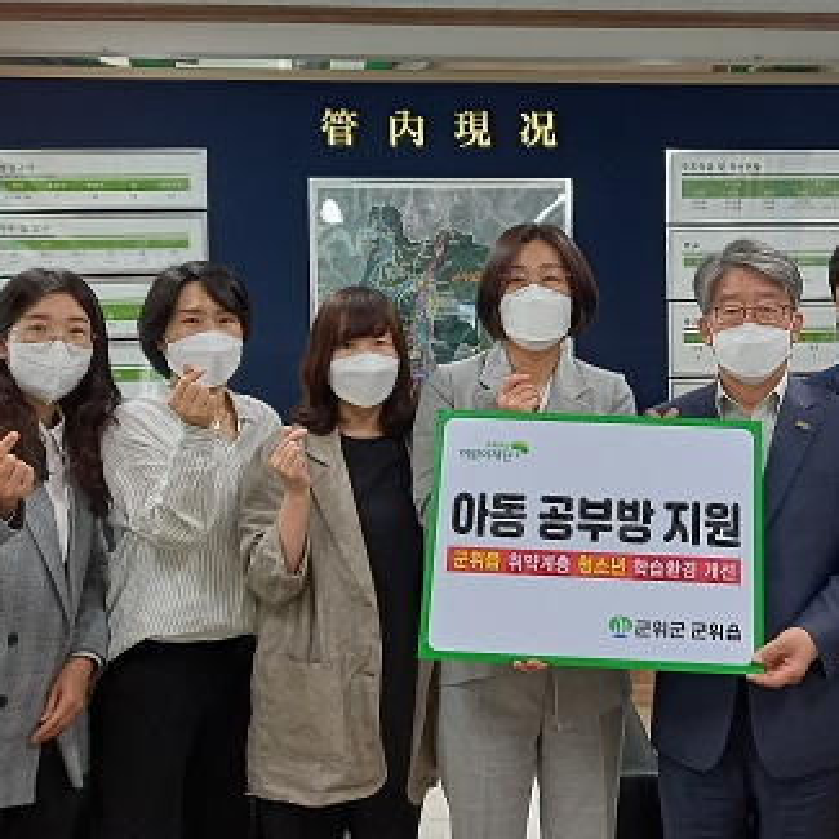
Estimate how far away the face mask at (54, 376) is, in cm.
212.0
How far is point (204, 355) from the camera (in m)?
2.17
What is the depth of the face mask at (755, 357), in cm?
212.0
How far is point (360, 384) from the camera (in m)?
2.27
